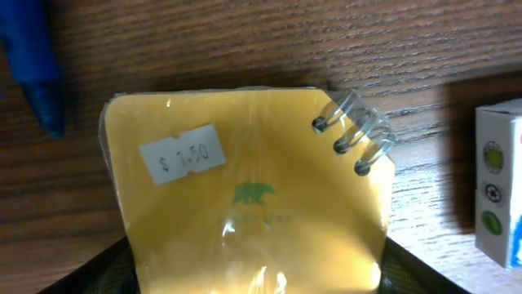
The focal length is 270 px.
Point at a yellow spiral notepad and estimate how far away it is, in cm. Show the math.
Location: (245, 164)
Edges: (115, 190), (391, 190)
Size in pixels = 391 − 115 = 276 px
True size ≈ 7.6 cm
Distance from the camera = focal length × true size ÷ size in pixels = 270 × 7.6 ÷ 276 = 7.4 cm
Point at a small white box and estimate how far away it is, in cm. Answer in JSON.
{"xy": [499, 192], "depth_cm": 7.9}
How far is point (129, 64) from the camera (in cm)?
8.3
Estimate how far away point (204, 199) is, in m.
0.072
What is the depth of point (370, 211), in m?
0.073
